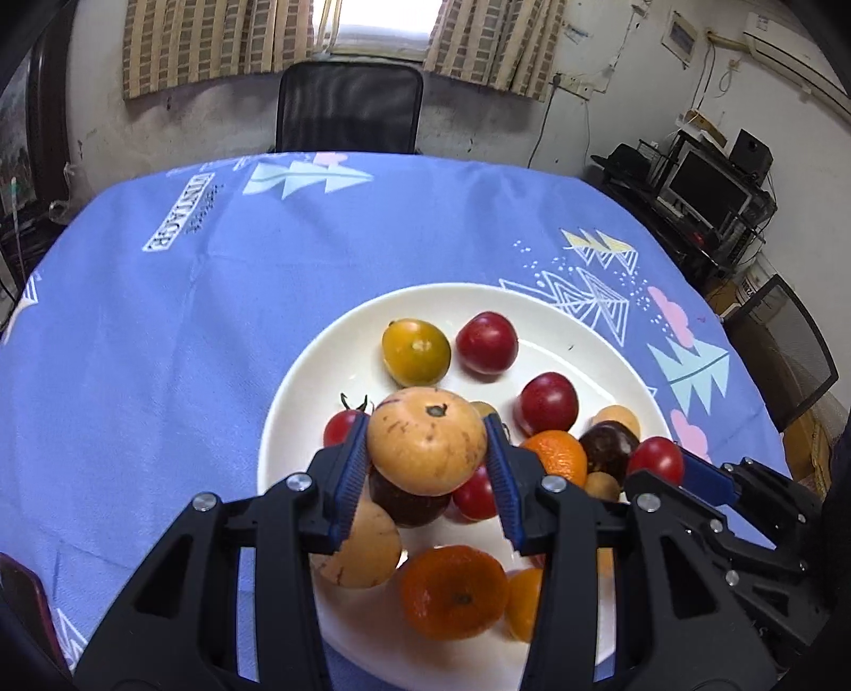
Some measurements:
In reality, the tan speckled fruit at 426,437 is 38mm wide.
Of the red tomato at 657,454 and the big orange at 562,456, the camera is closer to the red tomato.
